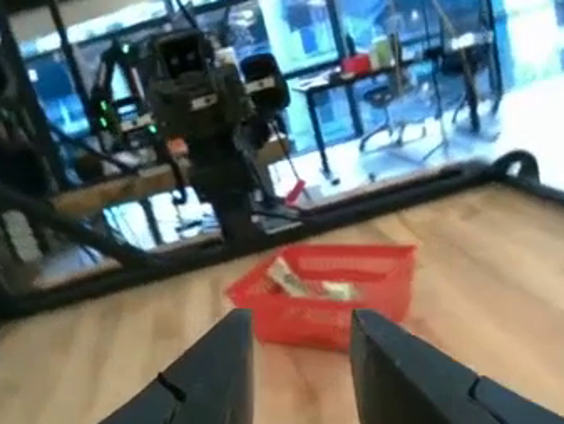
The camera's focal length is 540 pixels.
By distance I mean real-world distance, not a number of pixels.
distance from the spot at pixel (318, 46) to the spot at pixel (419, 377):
14.8 ft.
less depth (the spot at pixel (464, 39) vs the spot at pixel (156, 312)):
The spot at pixel (156, 312).
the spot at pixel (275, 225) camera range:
2.6 ft.
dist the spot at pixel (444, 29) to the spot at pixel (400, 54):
1.3 ft.
